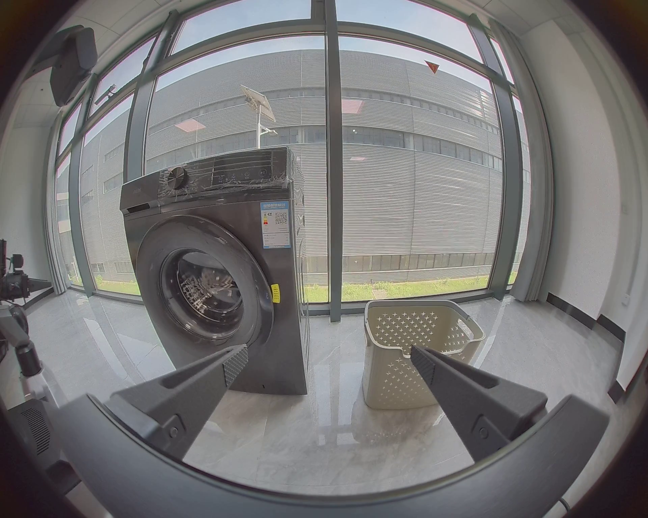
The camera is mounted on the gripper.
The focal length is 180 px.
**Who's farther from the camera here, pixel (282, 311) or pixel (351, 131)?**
pixel (351, 131)

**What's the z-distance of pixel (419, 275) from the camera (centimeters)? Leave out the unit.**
112.5

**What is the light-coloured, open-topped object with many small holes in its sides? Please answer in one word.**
Basket

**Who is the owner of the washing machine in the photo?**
The owner of the washing machine cannot be determined from the photo.

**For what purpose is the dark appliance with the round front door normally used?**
Washing clothes

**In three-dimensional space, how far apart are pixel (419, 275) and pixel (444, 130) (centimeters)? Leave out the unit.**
100.1

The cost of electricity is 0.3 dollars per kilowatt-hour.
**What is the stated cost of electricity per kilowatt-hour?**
0.3 dollars per kilowatt-hour

